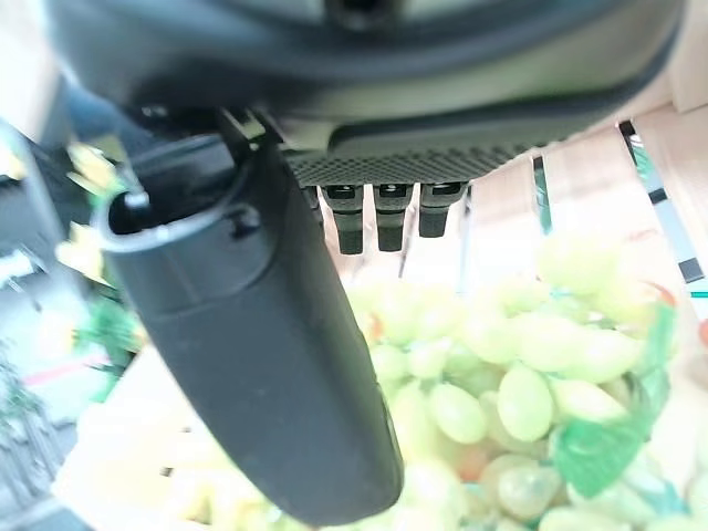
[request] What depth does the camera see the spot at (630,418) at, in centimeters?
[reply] Roughly 12.5 centimeters
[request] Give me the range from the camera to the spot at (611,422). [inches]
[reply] Roughly 4.9 inches
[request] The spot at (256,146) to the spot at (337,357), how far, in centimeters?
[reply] Roughly 4.5 centimeters
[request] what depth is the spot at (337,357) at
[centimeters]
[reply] Roughly 7.2 centimeters
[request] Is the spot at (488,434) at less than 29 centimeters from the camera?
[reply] Yes
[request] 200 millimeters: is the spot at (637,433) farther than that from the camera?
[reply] No
